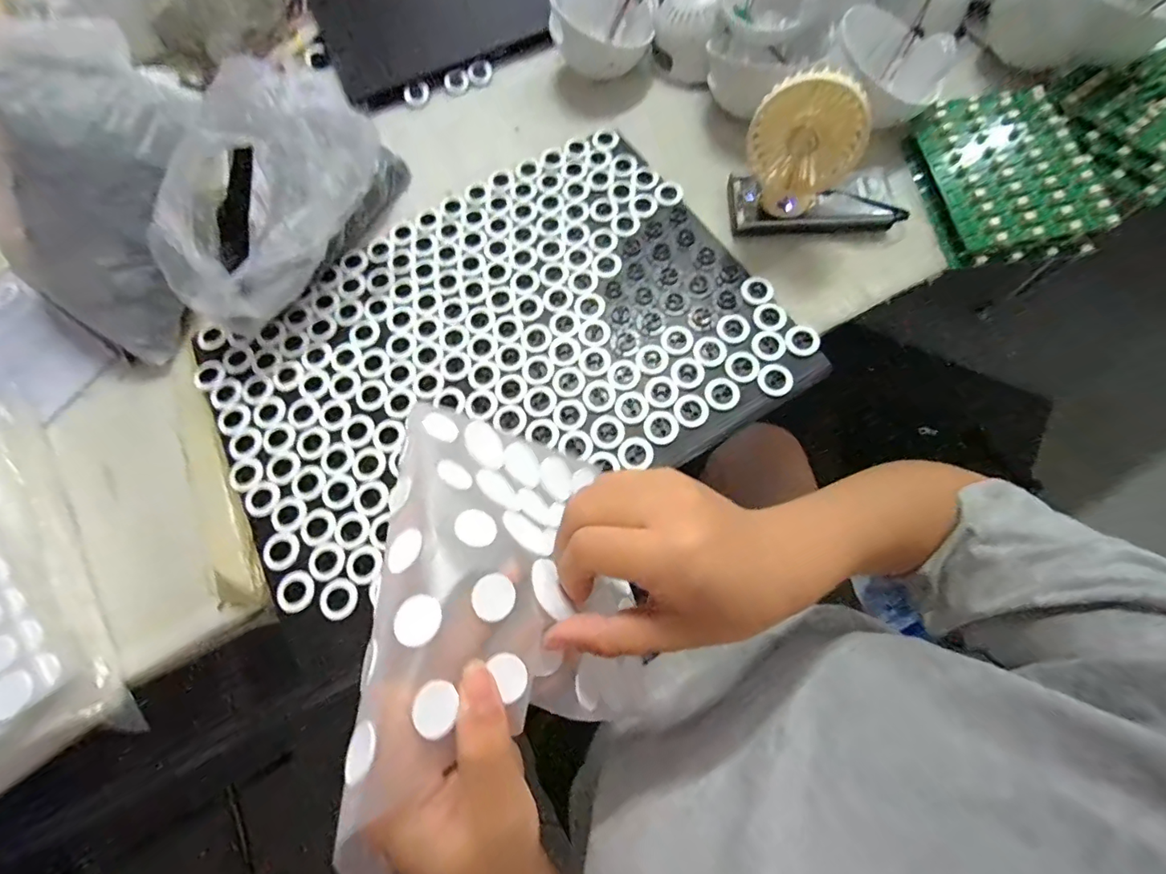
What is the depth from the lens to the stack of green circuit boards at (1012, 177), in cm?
47.7
